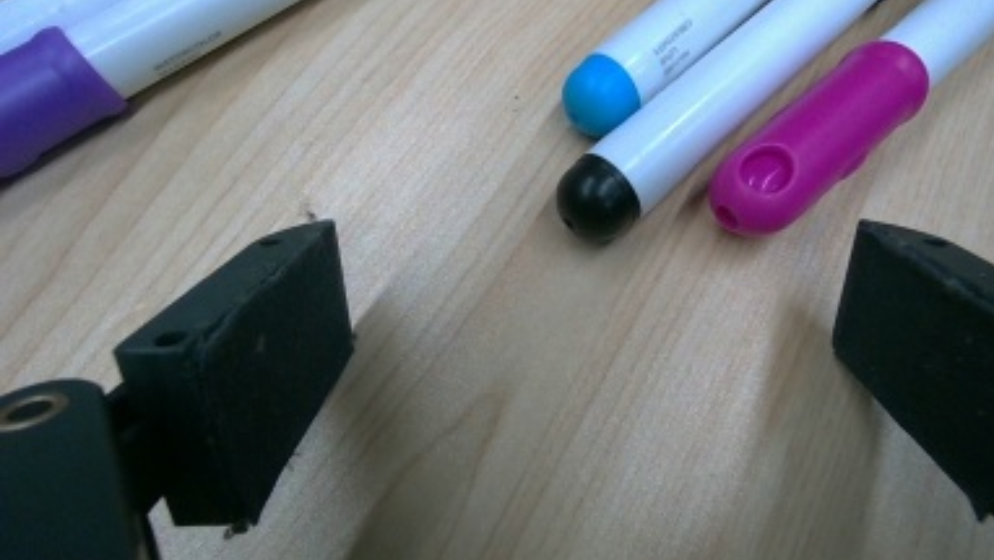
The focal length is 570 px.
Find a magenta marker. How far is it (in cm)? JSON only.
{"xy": [813, 141], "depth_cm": 9.5}
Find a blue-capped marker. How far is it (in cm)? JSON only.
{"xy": [696, 14], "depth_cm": 11.0}
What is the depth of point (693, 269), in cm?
10.4
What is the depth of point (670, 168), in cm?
9.7
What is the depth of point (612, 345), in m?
0.098
